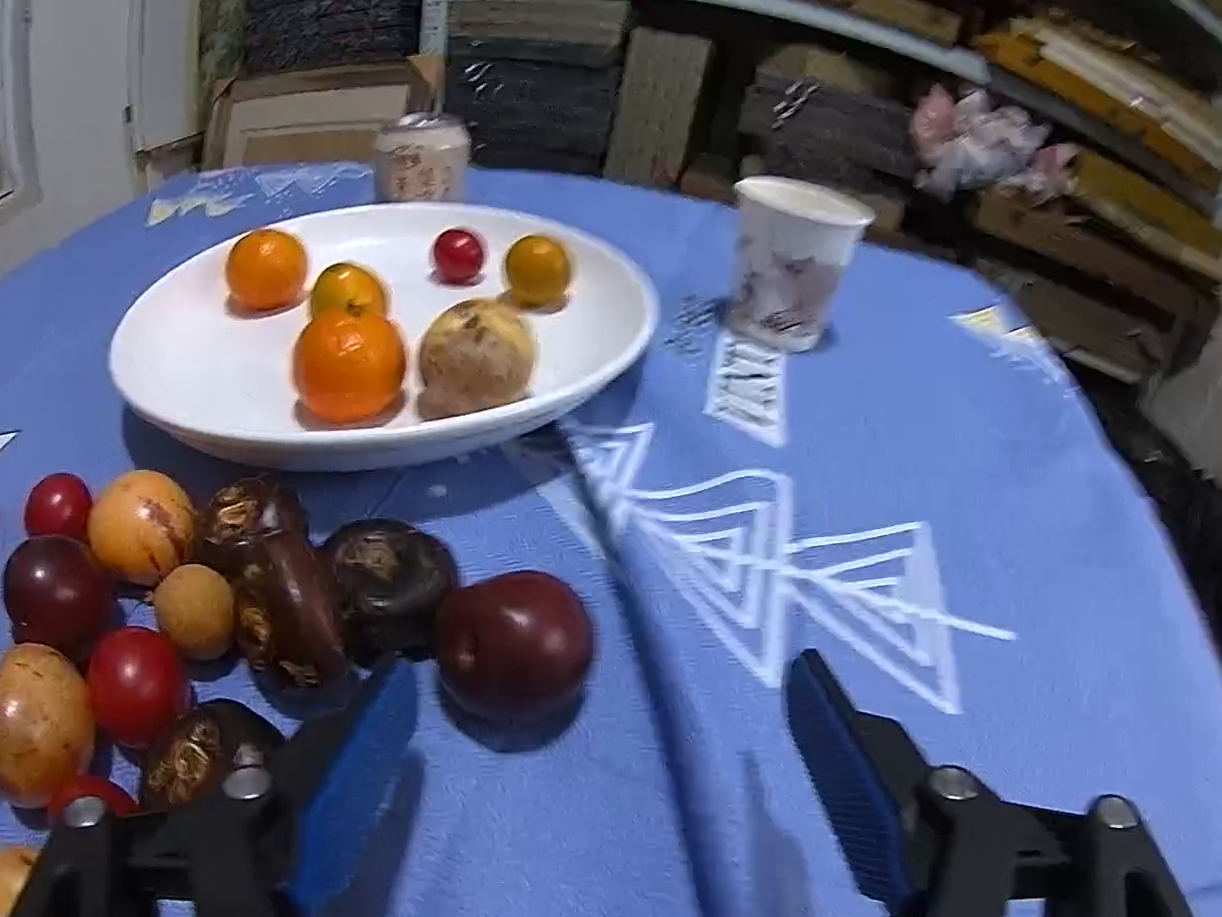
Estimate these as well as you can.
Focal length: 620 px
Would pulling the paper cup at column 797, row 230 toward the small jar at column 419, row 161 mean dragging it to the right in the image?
No
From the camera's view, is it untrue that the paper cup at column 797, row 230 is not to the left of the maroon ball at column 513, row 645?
No
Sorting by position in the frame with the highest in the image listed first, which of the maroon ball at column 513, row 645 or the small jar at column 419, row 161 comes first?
The small jar
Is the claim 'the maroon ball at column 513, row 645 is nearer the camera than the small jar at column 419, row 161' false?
No
